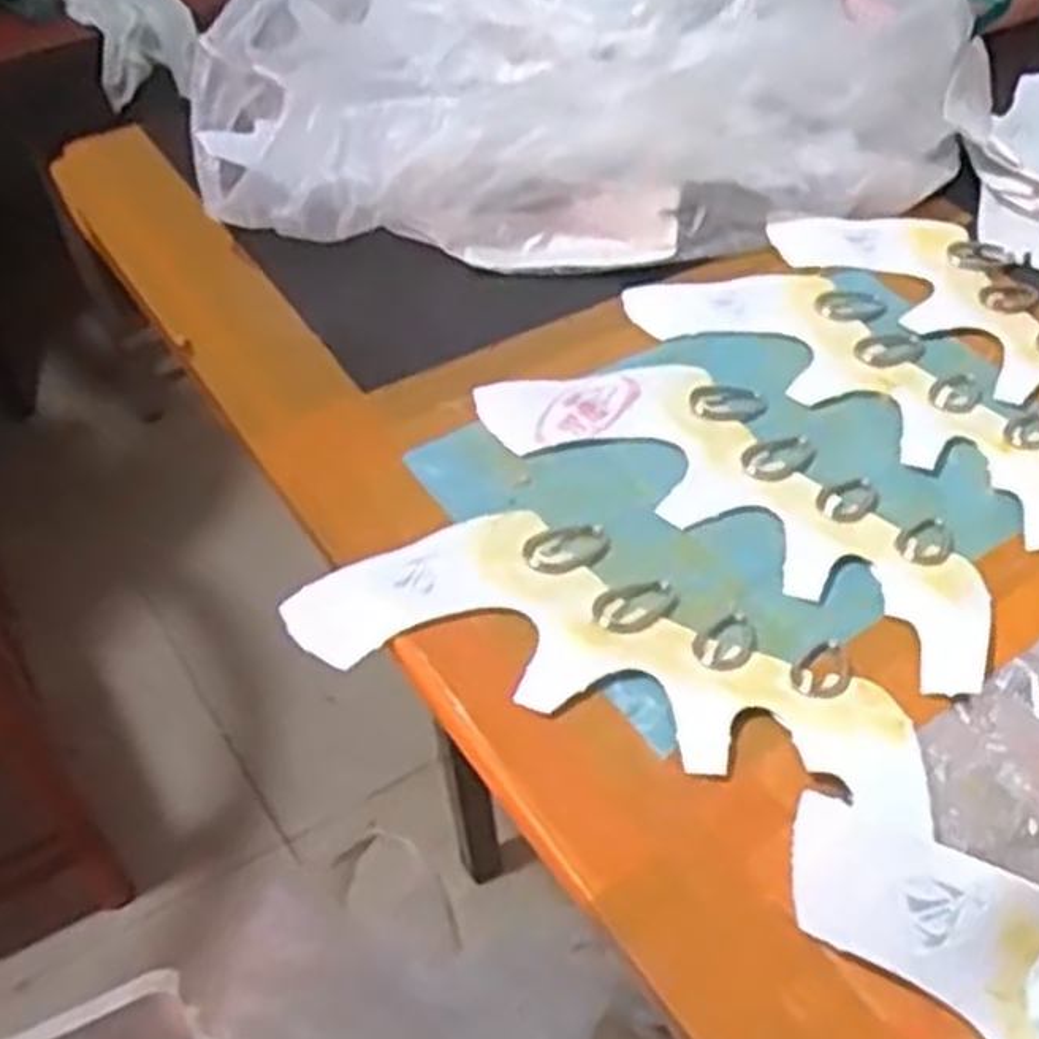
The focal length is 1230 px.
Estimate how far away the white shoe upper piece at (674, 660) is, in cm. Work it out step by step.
Opposite edges: (285, 600), (928, 791)
True size ≈ 23.2 cm
Apparent size = √((928 - 285)² + (791 - 600)²) = 671 px
Distance = focal length × true size / apparent size = 1230 × 23.2 / 671 = 42.5 cm
